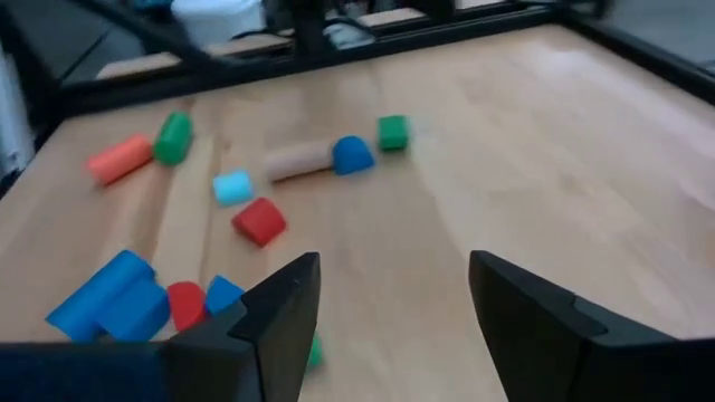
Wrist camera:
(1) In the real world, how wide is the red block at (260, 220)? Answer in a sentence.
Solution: From the image, the width of the red block at (260, 220) is estimated at 1.3 inches.
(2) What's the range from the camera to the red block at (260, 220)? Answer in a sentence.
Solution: The scene depth at the red block at (260, 220) is 11.2 inches.
